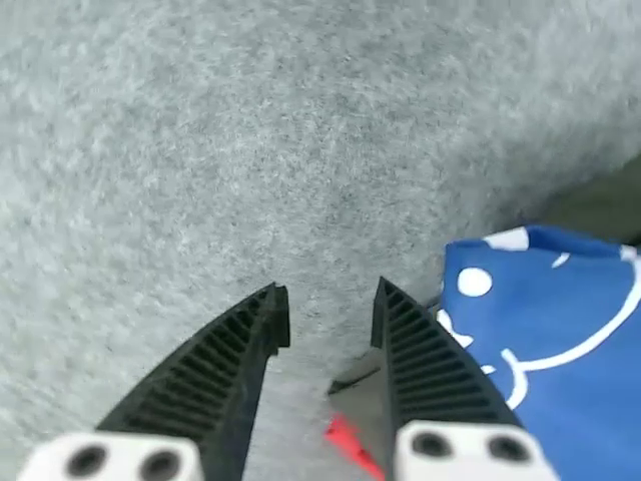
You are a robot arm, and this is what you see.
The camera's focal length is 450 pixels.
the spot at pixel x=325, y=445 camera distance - 22.7 centimeters
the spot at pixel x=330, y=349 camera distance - 21.5 centimeters
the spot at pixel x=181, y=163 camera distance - 19.9 centimeters
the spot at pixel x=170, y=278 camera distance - 21.3 centimeters
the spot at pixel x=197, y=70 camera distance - 19.1 centimeters
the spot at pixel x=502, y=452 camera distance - 7.5 centimeters
